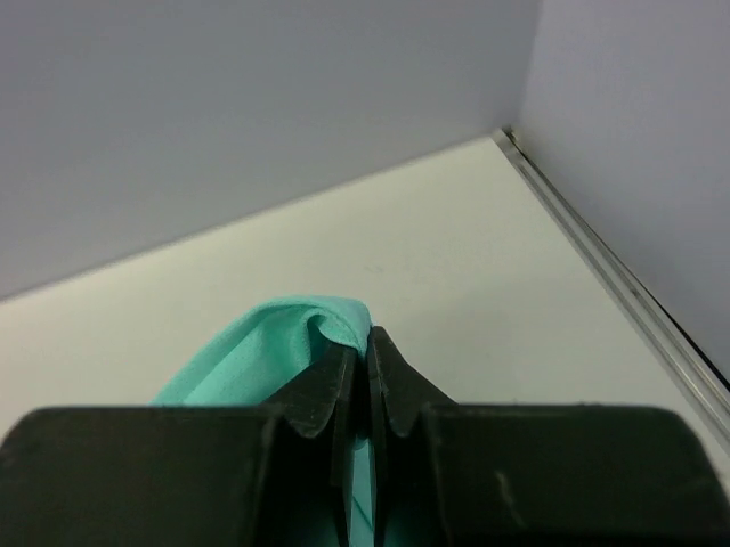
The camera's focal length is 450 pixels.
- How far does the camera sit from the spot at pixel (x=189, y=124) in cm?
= 55.7
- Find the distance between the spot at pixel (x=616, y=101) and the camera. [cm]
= 53.5
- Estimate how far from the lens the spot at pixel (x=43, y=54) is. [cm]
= 44.3
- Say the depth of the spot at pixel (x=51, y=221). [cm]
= 60.9
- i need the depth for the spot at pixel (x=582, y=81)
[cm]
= 57.6
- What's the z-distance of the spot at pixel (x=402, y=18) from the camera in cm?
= 53.2
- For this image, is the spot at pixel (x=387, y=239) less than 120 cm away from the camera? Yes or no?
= Yes
